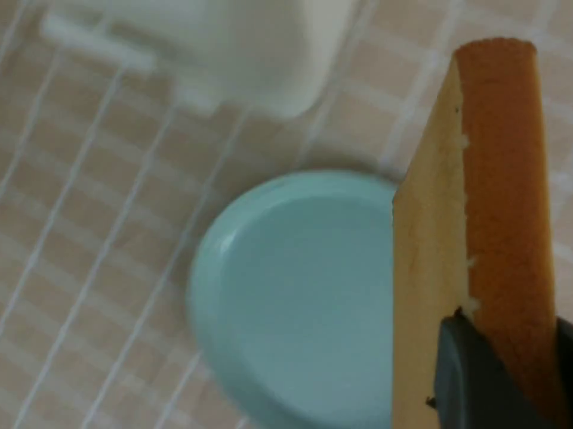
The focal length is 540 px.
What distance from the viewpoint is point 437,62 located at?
1.131 feet

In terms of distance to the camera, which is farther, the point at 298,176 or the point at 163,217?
the point at 163,217

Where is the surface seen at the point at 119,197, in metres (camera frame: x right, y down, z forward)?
(-0.121, -0.012, 0.393)

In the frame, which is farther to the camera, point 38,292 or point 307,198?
point 38,292

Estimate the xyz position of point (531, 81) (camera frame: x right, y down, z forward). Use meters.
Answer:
(0.046, -0.025, 0.103)

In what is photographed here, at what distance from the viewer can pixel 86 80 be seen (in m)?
0.40

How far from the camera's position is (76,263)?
0.40 m

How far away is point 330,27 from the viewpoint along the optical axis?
295 mm

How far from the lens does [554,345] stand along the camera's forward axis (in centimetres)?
9.6

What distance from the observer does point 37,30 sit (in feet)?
1.36

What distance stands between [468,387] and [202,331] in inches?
11.71

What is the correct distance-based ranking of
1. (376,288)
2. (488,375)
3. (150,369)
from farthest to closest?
(150,369)
(376,288)
(488,375)

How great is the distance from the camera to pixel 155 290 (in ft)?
1.26

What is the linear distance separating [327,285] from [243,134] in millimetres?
117

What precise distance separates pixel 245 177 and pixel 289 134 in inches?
1.64

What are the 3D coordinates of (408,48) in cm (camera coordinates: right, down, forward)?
(7.8, -10.6, 35.0)

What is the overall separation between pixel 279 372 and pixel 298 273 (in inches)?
2.61

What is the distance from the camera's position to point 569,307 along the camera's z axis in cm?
31.3

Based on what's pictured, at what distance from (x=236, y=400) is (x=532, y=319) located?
0.29 m

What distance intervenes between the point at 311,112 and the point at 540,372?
0.28 meters

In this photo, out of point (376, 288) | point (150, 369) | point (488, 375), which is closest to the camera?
point (488, 375)

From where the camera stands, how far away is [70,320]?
40.1 cm
